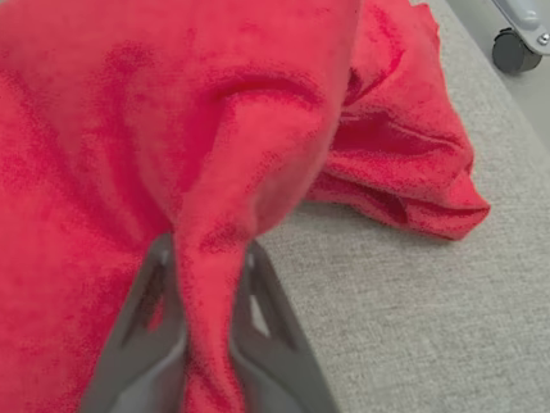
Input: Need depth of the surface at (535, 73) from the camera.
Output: 1.017 m
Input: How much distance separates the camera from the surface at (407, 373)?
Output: 0.197 m
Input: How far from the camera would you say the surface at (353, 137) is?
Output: 0.190 m
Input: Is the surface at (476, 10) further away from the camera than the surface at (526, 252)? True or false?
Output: true
